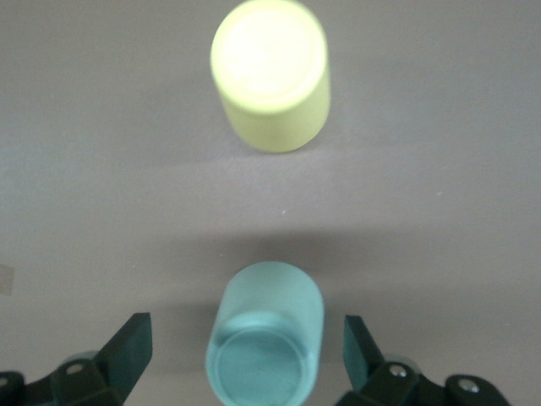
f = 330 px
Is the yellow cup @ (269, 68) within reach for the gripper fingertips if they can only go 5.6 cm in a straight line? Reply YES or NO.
NO
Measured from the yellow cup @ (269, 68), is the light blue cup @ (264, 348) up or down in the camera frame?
down
